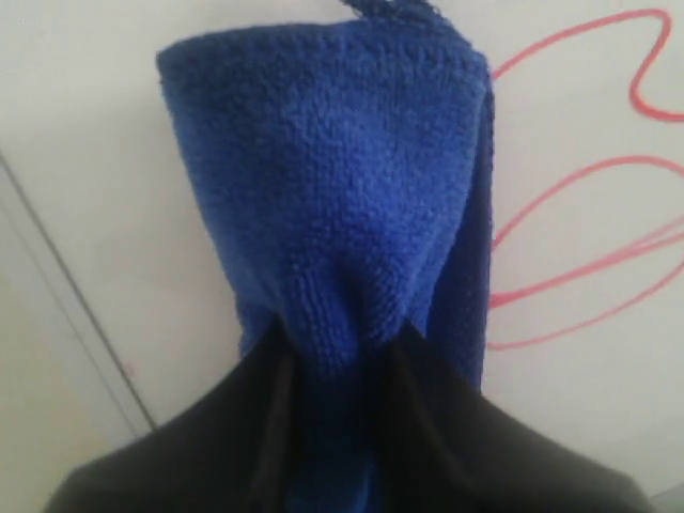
Is it the case that point <276, 175> lies farther from the camera than point <468, 312>?
Answer:
nope
Is point <216, 351> out past 10 cm from the camera?
Answer:
yep
Check whether point <364, 320> lies at a greater depth than point <105, 313>.
Answer:
nope
What distance is there between point <276, 175> and point <105, 313>?
Answer:
~8.1 cm
Check whether the distance from the camera to point <214, 47> exceeds 7 cm.
Answer:
yep
Guess how far point <588, 305> is from the lens.
Answer:
~16.8 cm
Now find how far point <216, 351> is from point <364, 320>.
Answer:
~6.9 cm
